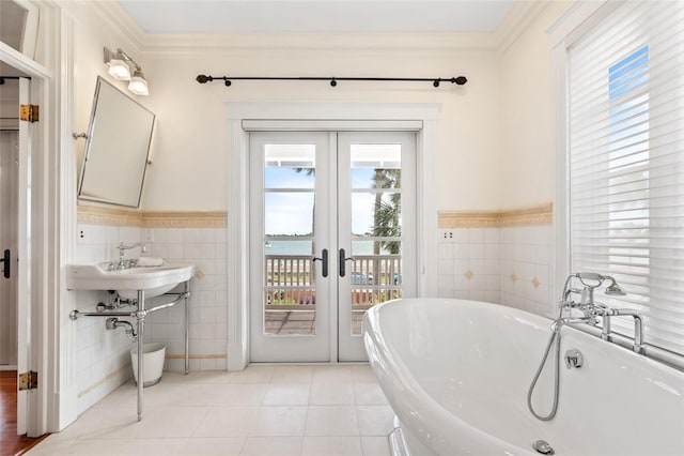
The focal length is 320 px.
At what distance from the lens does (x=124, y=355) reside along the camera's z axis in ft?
7.84

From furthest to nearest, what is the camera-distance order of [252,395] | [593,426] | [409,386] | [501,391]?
[252,395] → [501,391] → [593,426] → [409,386]

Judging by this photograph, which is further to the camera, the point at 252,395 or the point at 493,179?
the point at 493,179

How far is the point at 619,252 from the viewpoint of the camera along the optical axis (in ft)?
5.08

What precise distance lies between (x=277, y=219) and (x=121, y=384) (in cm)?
164

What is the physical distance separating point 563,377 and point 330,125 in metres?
2.17

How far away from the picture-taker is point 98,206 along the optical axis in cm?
212

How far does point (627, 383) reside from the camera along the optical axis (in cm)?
117

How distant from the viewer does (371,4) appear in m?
2.21

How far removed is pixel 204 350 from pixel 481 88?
3.04m

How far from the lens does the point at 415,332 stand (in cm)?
199

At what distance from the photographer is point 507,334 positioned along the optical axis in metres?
1.82

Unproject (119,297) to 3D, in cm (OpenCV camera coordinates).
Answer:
(-144, 45, 209)

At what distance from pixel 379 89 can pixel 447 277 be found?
160 cm

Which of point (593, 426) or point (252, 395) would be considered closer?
point (593, 426)

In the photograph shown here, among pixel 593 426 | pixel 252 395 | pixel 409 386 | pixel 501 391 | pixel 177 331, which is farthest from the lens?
pixel 177 331

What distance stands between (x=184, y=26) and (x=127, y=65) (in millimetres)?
559

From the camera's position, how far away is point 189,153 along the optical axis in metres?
2.57

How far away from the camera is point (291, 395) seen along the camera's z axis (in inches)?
85.5

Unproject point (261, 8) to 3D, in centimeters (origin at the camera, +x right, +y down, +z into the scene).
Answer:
(-56, -152, 224)

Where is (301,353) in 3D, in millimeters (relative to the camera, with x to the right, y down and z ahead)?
(-335, 1051, 2709)

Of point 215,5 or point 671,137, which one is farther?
point 215,5

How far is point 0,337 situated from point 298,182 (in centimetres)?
269
